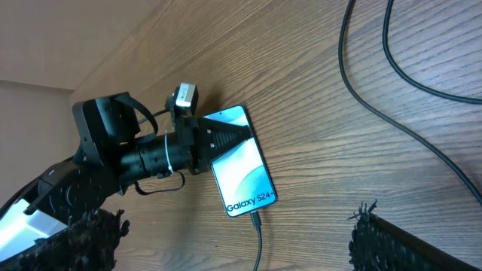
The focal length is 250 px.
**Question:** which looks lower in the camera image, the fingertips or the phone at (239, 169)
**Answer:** the fingertips

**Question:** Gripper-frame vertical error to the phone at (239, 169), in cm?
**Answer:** 13.4 cm down

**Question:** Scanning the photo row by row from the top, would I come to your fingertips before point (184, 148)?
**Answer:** no

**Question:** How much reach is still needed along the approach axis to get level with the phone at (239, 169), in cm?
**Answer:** about 24.7 cm

